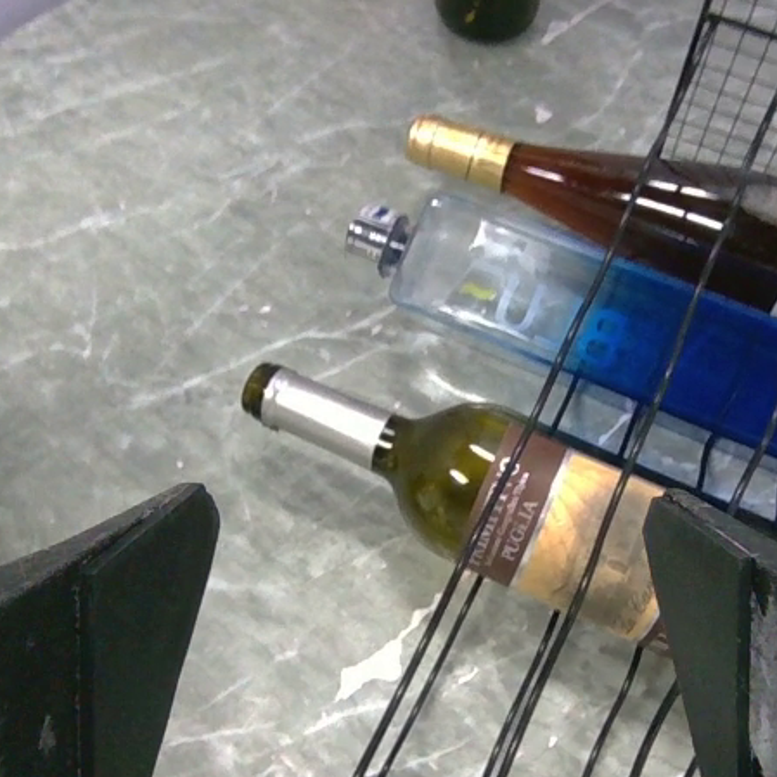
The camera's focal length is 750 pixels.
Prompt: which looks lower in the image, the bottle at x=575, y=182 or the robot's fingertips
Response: the robot's fingertips

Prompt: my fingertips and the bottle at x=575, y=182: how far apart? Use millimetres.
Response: 294

